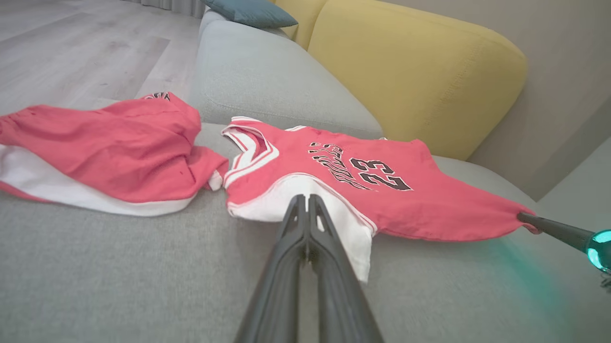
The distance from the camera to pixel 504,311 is 0.248 m.
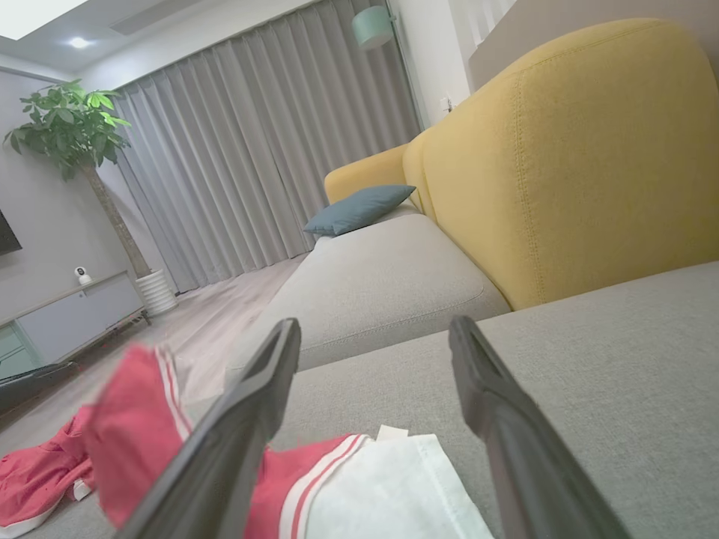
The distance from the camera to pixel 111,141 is 3.122 m.
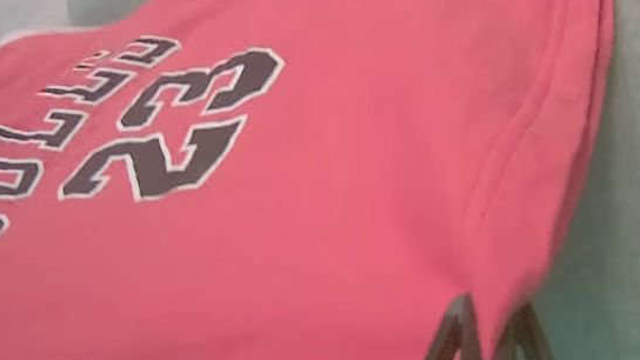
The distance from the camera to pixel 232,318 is 0.171 m.
